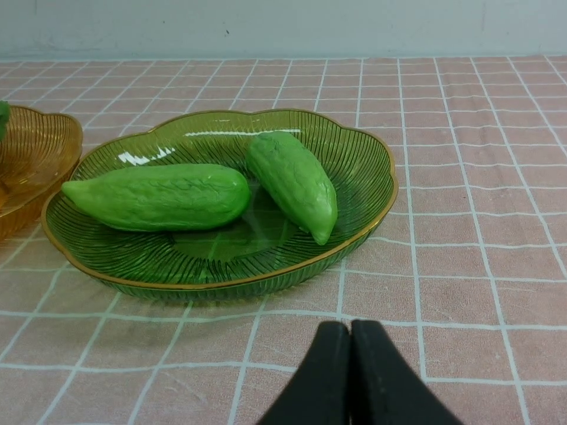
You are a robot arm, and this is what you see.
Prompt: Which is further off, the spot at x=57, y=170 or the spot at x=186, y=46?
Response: the spot at x=186, y=46

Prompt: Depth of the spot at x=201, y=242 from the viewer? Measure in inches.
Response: 15.7 inches

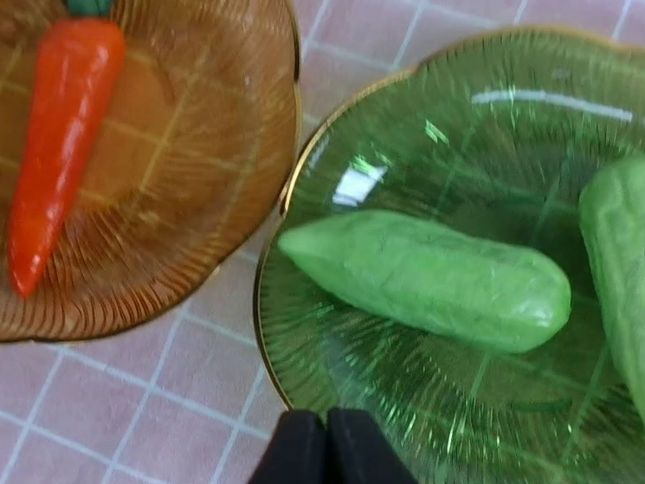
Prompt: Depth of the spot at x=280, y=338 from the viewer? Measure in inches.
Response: 14.0 inches

